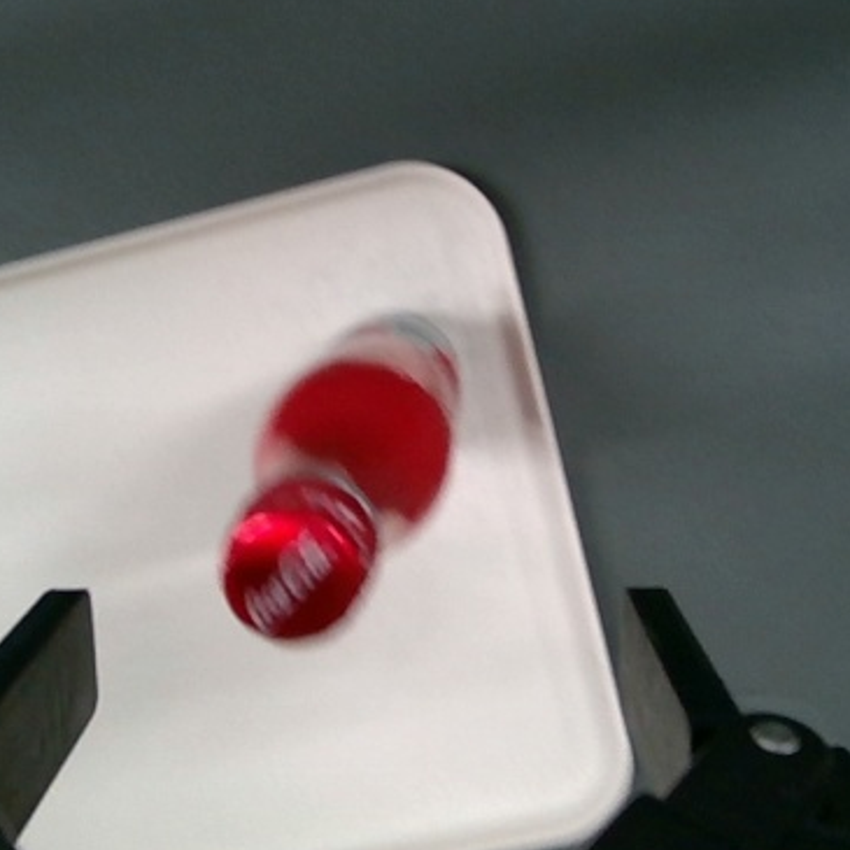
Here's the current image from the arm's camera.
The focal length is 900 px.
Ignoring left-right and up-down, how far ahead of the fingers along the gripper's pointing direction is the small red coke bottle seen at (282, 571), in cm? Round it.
4 cm in the pointing direction.
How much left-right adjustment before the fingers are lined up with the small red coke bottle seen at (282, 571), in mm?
17 mm left to line up with the small red coke bottle seen at (282, 571).
